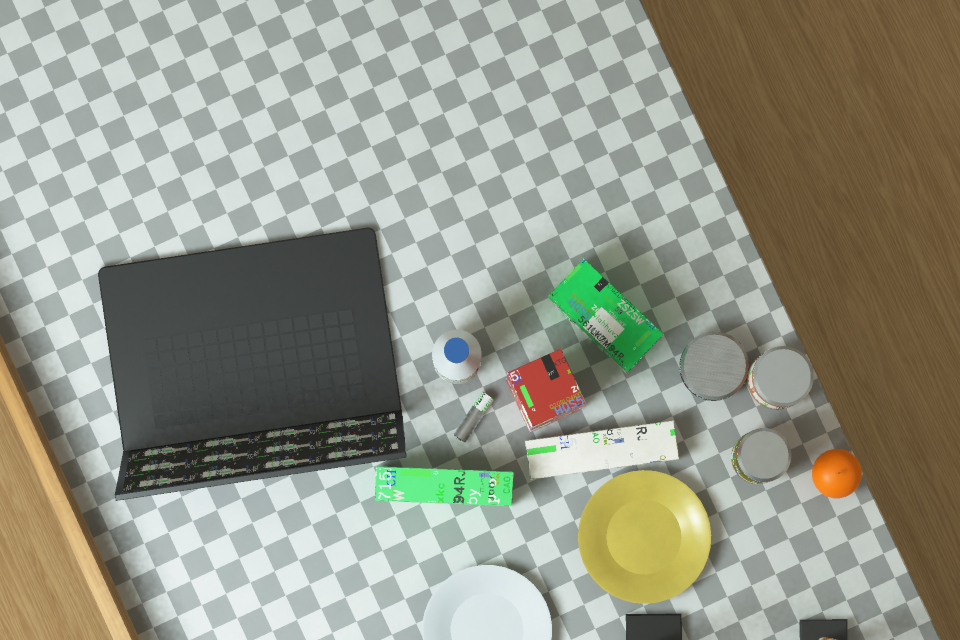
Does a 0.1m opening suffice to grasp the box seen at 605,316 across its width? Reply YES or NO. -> YES
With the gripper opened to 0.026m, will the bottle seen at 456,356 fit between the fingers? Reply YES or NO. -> NO
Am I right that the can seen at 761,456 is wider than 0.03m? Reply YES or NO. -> YES
